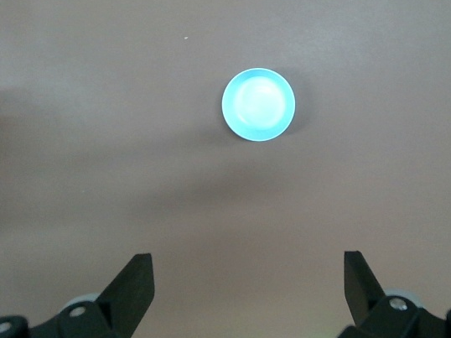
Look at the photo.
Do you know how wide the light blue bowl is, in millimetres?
approximately 123 millimetres
